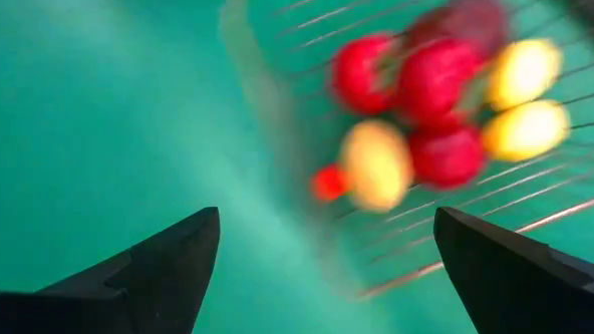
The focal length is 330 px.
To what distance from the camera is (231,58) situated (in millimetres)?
341

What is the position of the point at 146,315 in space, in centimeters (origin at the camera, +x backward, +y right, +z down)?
(-6.6, -3.0, 3.0)

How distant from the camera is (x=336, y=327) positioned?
1.086 ft

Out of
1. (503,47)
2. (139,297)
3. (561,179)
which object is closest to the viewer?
(139,297)

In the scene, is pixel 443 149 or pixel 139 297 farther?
pixel 443 149

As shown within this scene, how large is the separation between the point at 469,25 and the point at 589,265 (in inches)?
9.87

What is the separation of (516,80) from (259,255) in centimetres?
28.6

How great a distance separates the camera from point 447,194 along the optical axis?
1.076 ft

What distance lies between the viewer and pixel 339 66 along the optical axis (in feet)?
0.921

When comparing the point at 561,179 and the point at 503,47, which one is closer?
the point at 503,47

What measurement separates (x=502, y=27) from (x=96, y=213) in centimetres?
41.5

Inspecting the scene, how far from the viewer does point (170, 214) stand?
0.340 metres

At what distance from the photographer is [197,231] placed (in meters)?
0.087

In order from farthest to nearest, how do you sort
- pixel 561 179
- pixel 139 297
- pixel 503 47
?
1. pixel 561 179
2. pixel 503 47
3. pixel 139 297

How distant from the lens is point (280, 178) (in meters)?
0.337

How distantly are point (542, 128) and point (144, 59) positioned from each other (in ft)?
1.270

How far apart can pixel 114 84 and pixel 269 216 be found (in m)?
0.213

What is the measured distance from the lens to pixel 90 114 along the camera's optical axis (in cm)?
34.5

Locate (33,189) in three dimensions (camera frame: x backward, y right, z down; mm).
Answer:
(-347, -278, 23)

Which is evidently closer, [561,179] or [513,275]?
[513,275]

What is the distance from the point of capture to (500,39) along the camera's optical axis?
0.257m

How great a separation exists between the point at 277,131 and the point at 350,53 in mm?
109

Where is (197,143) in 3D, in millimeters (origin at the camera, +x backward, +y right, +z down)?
(-341, -103, -24)
